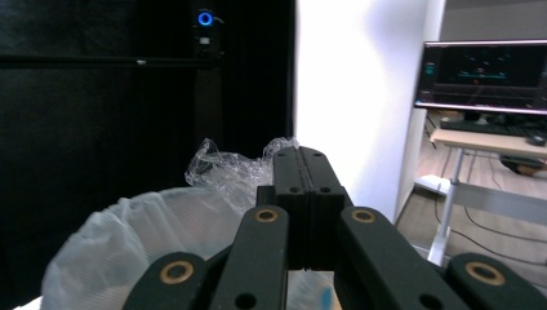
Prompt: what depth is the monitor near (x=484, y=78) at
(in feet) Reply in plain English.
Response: The image puts the monitor near (x=484, y=78) at a depth of 4.5 ft.

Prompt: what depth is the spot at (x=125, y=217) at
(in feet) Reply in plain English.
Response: The image puts the spot at (x=125, y=217) at a depth of 1.0 ft.

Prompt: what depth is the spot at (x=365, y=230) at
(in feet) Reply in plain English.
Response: The image puts the spot at (x=365, y=230) at a depth of 0.2 ft.

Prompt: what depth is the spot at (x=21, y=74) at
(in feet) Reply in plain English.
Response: The image puts the spot at (x=21, y=74) at a depth of 3.0 ft.

